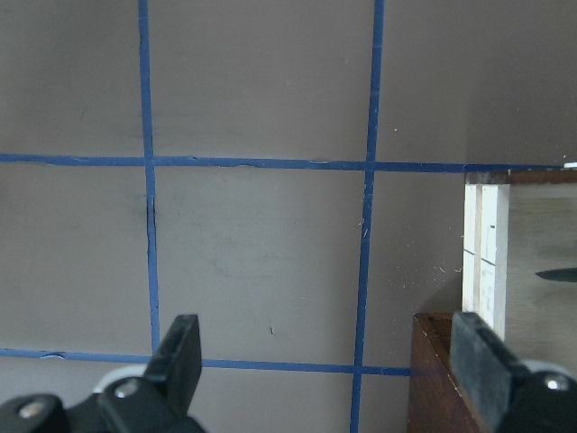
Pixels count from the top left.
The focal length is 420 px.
Is the surface at 550,164 less than 18cm from the camera? True or false?
=> false
Is the surface at 67,354 further back in the scene than the surface at 325,33? True or false?
=> true
Estimate how far from the lens the surface at 186,205 is. (Unit: cm) No need to be exact. Digits only.
=> 46
Report the depth value at the surface at 420,239. (Unit: cm) No need to be exact. Digits only.
=> 46
Give me the range from the camera to the surface at 368,123. (Unit: cm) No need to be exact. Digits only.
=> 44
What's the spatial distance between the surface at 178,256 and the surface at 186,205? (Unit: cm) No need to be exact. Digits only.
=> 6
